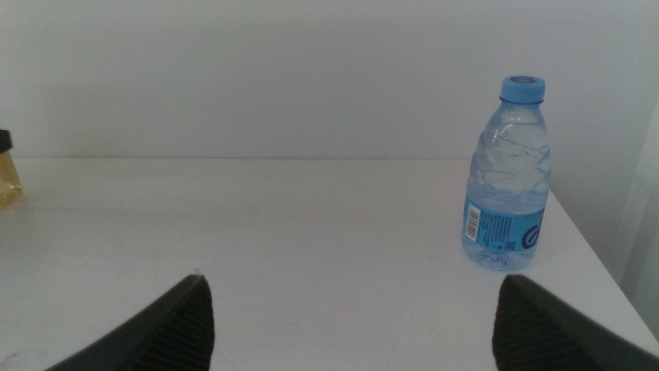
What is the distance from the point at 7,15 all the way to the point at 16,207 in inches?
9.94

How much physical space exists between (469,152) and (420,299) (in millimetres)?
306

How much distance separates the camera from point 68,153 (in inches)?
27.18

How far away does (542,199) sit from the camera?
387 millimetres

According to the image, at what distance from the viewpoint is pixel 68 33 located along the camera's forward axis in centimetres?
60.1

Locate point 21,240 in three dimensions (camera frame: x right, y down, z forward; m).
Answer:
(-0.317, 0.058, 0.480)

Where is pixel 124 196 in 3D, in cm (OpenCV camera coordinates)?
(-24.8, 1.5, 56.4)

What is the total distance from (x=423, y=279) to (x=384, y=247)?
0.188 ft

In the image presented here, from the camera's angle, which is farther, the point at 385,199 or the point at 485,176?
the point at 385,199

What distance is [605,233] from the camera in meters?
0.680

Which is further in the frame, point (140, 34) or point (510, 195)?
point (140, 34)

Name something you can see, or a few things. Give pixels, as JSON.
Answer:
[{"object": "clear blue-capped water bottle", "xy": [509, 176]}]

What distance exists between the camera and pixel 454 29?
0.561m

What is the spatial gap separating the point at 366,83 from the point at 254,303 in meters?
0.332

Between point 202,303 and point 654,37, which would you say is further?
point 654,37

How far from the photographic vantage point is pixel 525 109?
0.357 meters

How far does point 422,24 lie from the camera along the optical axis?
56.1 centimetres

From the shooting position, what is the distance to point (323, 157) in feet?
2.165
